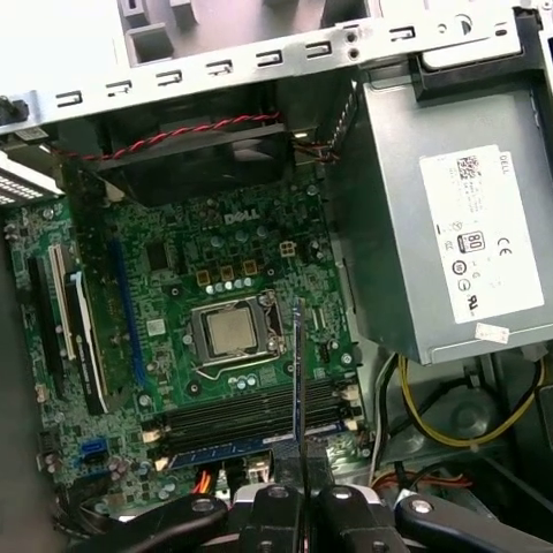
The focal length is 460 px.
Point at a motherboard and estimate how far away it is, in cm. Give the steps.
Location: (157, 308)
Edges: (28, 349), (342, 305)
Apparent size = sqrt((342 - 28)**2 + (349 - 305)**2) = 317 px
Real size ~ 24.2 cm
Depth = focal length * real size / apparent size = 460 * 24.2 / 317 = 35.1 cm
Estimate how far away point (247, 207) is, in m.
0.35
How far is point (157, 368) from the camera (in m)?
0.35
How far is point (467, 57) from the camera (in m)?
0.20
